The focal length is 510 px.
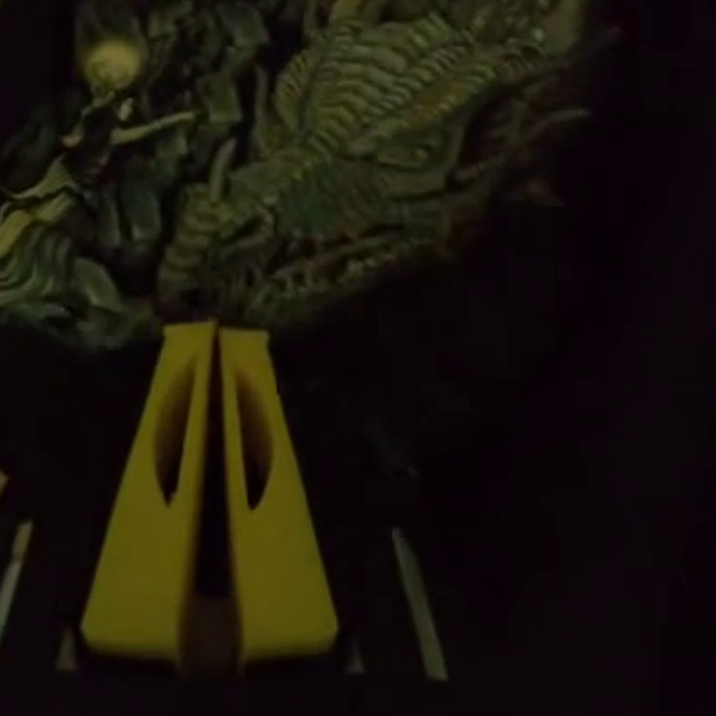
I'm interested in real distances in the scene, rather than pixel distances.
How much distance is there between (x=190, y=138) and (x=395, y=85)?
0.518 feet

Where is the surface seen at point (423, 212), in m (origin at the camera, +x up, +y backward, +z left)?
(0.098, -0.345, -0.047)

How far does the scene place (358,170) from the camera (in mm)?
348

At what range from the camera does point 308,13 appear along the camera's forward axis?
1.136 feet

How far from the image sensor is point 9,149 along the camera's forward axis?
353 millimetres

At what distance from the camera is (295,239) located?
1.150ft

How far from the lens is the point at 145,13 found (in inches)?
13.94

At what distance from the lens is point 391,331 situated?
0.337 m

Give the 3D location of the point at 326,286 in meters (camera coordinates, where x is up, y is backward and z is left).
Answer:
(0.049, -0.347, 0.021)

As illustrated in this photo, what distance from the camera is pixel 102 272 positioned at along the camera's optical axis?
13.82 inches

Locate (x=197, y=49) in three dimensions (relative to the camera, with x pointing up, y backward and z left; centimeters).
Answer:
(24.9, -35.1, 11.6)

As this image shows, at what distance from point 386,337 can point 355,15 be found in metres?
0.248

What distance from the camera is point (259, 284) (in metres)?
0.350

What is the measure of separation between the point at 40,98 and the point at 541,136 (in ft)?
1.360

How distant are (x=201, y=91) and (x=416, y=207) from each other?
0.188 m

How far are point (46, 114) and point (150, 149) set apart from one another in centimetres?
11.9

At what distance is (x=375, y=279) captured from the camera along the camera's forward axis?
1.132ft

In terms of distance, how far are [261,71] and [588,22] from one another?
0.841ft
